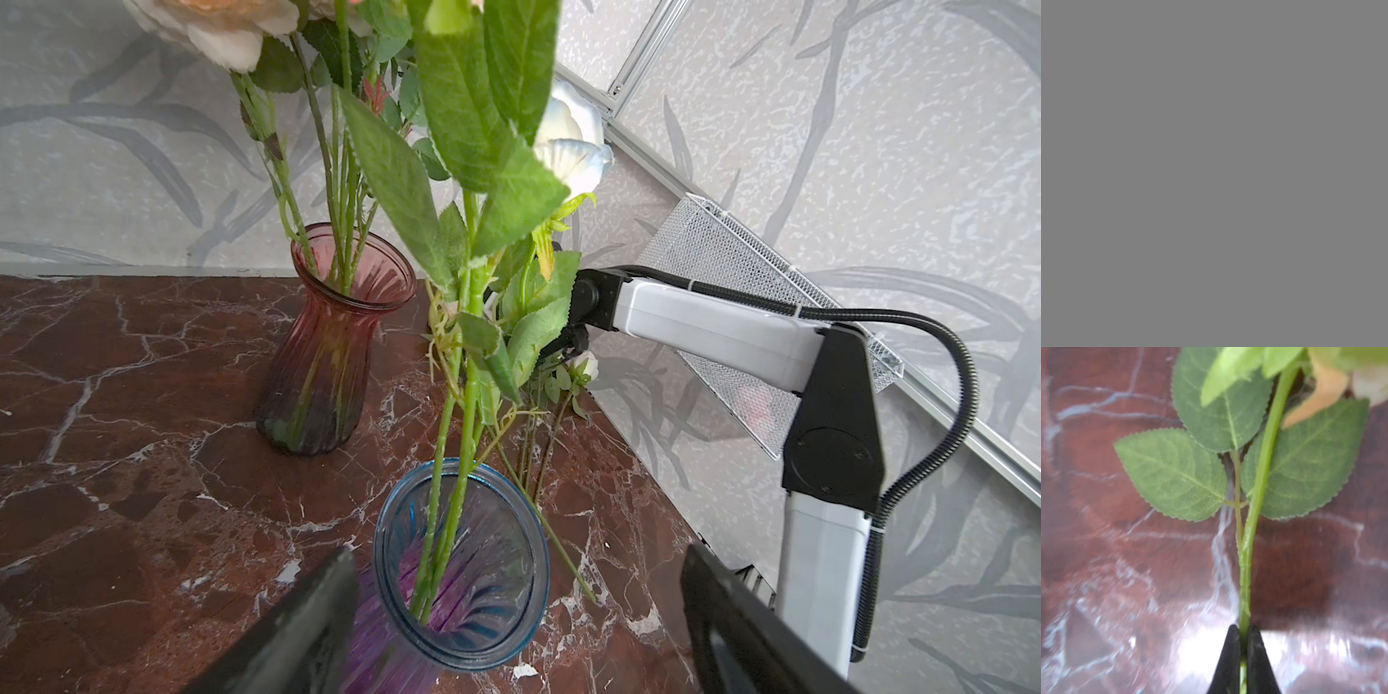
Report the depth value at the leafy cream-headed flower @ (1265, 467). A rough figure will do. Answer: 8 cm
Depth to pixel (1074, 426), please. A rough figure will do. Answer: 12 cm
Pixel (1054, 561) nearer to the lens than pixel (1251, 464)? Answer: no
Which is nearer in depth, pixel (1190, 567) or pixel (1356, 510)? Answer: pixel (1356, 510)
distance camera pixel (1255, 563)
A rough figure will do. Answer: 9 cm
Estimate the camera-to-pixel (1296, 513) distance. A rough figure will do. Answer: 8 cm
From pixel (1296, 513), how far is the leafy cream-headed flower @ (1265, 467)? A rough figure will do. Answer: 2 cm
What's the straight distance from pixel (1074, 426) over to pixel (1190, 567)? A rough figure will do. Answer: 9 cm
